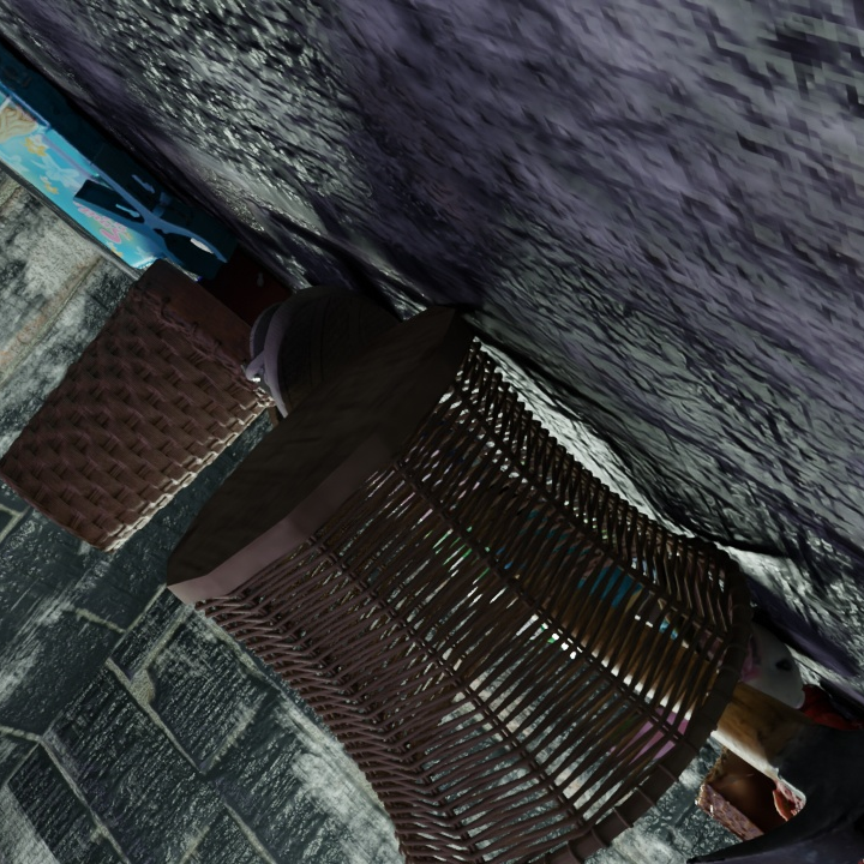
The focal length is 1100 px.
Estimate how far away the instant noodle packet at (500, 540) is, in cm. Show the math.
Endpoints: (483, 486), (568, 594)
Actual size ≈ 13.7 cm
Apparent size = √((568 − 483)² + (594 − 486)²) = 137 px
Depth = focal length × actual size / apparent size = 1100 × 13.7 / 137 = 110.0 cm
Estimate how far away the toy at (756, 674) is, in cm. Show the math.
Endpoints: (641, 756), (772, 624)
Actual size ≈ 12.1 cm
Apparent size = √((772 − 641)² + (756 − 624)²) = 186 px
Depth = focal length × actual size / apparent size = 1100 × 12.1 / 186 = 71.6 cm
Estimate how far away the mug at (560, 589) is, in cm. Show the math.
Endpoints: (510, 518), (641, 628)
Actual size ≈ 13.6 cm
Apparent size = √((641 − 510)² + (628 − 518)²) = 171 px
Depth = focal length × actual size / apparent size = 1100 × 13.6 / 171 = 87.5 cm
